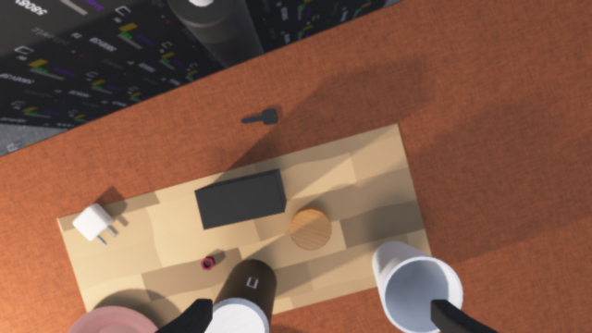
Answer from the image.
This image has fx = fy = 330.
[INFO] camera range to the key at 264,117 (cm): 43
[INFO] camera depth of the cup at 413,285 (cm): 42
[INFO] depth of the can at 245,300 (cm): 32
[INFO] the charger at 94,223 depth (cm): 42
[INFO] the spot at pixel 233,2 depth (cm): 40
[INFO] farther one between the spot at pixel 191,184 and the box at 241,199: spot at pixel 191,184
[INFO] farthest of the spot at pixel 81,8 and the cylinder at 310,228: spot at pixel 81,8
